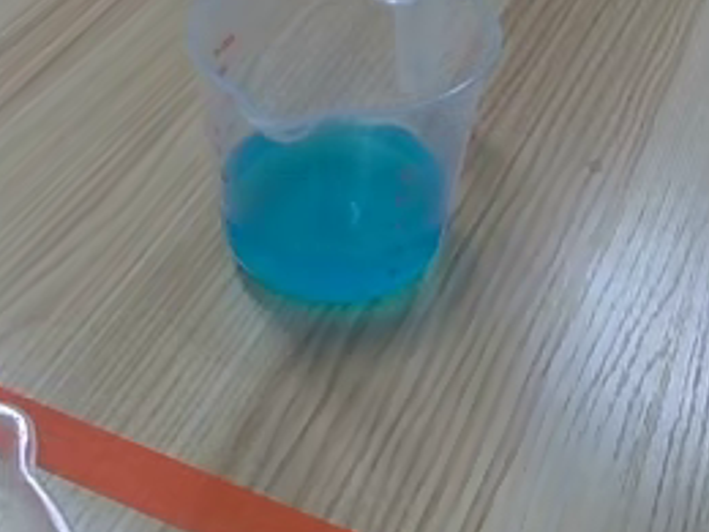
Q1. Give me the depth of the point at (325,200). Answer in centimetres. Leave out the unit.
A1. 32.0

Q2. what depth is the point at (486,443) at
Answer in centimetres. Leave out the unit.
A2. 31.6

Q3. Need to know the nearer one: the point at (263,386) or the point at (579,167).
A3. point at (263,386)

